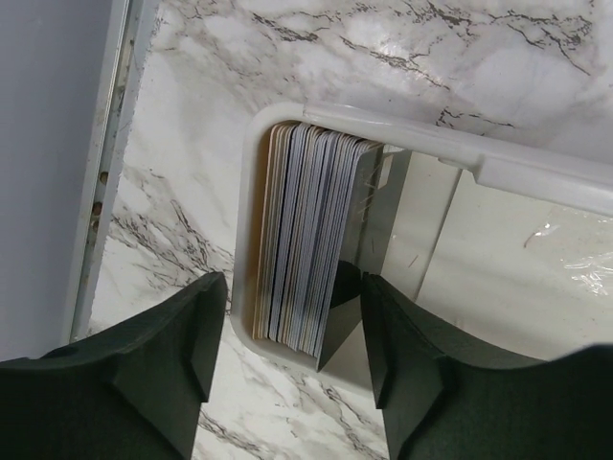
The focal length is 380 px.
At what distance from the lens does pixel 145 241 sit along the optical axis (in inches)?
9.27

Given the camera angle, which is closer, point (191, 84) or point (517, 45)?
point (517, 45)

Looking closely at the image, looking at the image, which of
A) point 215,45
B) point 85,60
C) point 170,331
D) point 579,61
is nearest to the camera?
point 170,331

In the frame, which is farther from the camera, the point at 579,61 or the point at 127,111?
the point at 127,111

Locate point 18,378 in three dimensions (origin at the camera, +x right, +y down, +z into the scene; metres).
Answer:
(-0.034, 0.017, 0.044)

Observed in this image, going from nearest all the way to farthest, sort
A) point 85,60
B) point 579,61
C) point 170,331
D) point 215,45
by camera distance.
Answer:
1. point 170,331
2. point 579,61
3. point 215,45
4. point 85,60

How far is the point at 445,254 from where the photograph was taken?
6.60 inches

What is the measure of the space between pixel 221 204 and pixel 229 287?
52 mm

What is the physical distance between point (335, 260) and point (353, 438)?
6.92 inches

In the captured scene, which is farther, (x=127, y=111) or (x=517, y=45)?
(x=127, y=111)

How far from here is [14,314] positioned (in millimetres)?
302

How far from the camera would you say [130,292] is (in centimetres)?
26.0

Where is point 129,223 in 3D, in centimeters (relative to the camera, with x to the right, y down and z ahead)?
(-11.3, -0.7, 23.4)

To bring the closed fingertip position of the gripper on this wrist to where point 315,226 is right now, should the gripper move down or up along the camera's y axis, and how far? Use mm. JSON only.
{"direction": "up", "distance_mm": 21}

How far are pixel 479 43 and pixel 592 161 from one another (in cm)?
6.1

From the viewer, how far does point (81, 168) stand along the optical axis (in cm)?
25.8

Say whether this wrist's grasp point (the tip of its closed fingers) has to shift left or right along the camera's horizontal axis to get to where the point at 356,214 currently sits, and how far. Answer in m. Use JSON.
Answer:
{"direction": "right", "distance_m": 0.021}

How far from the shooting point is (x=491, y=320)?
17.1 centimetres

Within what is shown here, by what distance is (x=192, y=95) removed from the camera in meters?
0.185

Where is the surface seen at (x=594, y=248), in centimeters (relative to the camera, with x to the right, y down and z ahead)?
(11.2, 0.6, 14.6)

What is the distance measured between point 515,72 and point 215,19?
0.416ft

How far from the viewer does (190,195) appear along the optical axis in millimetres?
209

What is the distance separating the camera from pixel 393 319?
0.314ft

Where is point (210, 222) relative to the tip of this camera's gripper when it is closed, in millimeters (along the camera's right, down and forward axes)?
(-49, -25, 63)

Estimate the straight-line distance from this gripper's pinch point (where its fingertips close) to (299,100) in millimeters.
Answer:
81

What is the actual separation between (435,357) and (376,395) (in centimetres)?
5.5

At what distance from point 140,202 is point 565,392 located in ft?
0.752
